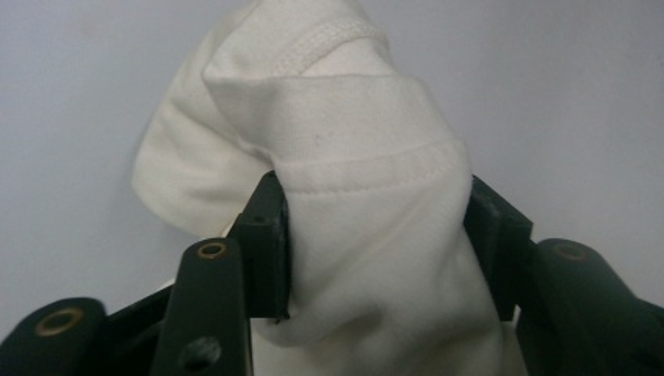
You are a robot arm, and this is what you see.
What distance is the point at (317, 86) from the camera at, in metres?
0.082
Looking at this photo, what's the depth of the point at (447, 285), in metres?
0.078
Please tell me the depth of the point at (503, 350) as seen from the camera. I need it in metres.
0.081
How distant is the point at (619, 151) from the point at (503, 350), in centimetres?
15.5
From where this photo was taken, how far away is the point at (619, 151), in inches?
6.9
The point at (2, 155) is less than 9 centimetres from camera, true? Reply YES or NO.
NO.
